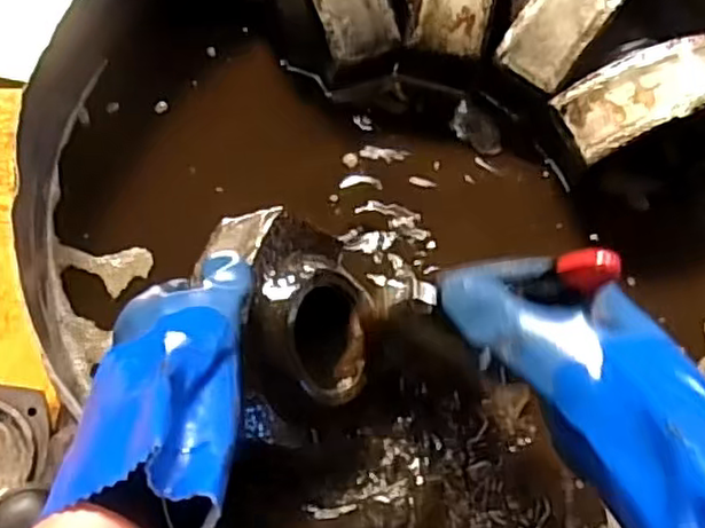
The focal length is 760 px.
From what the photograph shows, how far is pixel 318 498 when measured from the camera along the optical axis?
0.526m

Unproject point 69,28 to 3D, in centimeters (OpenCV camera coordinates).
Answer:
(-19.9, -16.7, 52.6)

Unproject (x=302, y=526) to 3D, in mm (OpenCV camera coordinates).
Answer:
(-34, 175, 522)

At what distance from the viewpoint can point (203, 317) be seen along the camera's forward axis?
16.79 inches

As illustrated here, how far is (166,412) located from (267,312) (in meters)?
0.151

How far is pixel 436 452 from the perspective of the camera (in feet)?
1.775

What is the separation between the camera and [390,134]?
613 millimetres

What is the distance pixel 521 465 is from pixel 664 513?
22.5 centimetres

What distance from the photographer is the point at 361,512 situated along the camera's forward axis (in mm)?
528

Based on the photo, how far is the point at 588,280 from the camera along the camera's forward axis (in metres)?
0.390

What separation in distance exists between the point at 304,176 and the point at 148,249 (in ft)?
0.425

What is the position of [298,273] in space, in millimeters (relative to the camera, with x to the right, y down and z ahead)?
(-37, 5, 515)

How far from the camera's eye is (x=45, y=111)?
520 millimetres

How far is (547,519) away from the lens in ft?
1.763

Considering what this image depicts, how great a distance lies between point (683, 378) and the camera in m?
0.369

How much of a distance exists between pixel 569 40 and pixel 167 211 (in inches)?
13.22
